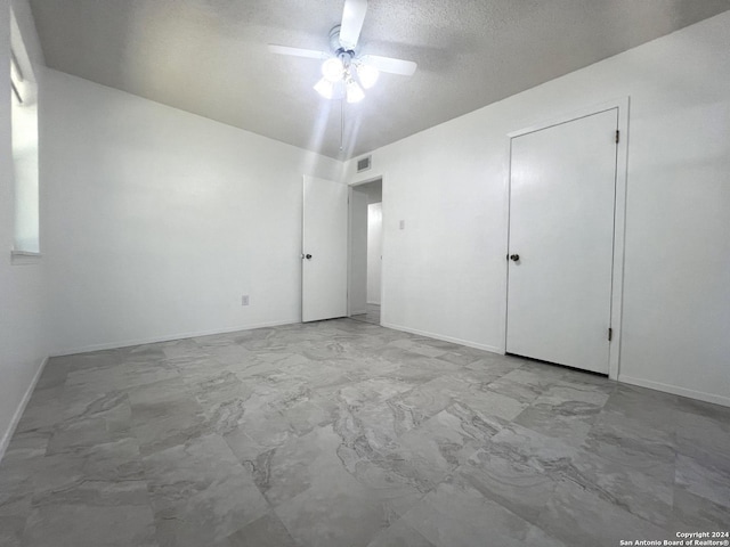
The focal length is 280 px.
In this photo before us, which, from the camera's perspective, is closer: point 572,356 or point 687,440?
point 687,440

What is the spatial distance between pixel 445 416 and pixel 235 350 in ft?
6.72

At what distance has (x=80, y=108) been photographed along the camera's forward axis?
2480 millimetres

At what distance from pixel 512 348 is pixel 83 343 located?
3.97m

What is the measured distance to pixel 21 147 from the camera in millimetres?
1909

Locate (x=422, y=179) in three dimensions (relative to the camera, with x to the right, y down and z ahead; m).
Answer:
(0.70, -1.14, 3.36)

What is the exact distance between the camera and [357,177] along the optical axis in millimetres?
4258

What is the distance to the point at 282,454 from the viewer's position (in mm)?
1242

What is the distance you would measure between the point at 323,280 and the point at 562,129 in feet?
10.6

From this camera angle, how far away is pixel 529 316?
2.54 m

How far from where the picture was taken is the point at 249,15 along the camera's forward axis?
70.7 inches

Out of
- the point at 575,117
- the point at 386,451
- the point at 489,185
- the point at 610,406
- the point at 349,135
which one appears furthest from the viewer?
the point at 349,135

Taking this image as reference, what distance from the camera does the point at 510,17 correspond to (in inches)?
70.0

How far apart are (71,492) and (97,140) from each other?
2.92 metres

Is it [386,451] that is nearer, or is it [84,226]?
[386,451]

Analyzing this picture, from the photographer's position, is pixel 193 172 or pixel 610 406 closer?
pixel 610 406

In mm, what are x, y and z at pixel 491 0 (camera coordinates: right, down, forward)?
(755, -1637, 1665)

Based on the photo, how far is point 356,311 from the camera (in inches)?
186

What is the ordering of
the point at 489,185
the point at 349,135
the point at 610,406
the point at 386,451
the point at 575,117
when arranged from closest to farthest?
the point at 386,451 < the point at 610,406 < the point at 575,117 < the point at 489,185 < the point at 349,135

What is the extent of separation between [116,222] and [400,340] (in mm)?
3105

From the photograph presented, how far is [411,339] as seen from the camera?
321cm

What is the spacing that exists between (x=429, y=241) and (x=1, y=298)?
10.5 ft

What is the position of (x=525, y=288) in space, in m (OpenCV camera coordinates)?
(1.48, 0.14, 2.56)
